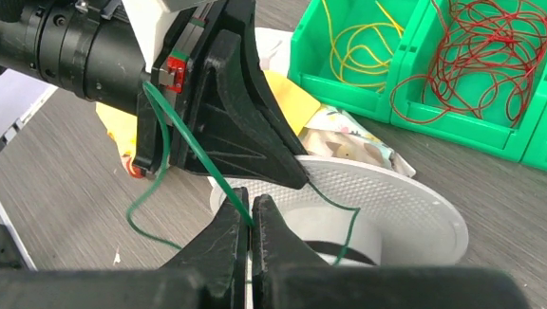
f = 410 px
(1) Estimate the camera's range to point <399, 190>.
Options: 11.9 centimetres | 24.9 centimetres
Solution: 24.9 centimetres
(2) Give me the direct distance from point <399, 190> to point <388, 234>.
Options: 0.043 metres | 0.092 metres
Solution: 0.043 metres
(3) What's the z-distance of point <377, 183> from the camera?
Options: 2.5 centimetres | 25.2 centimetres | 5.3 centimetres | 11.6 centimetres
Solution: 25.2 centimetres
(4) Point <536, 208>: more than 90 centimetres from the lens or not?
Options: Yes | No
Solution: No
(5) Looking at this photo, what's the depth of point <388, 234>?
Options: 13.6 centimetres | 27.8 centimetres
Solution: 27.8 centimetres
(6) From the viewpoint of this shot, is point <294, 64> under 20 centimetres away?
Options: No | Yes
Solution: No
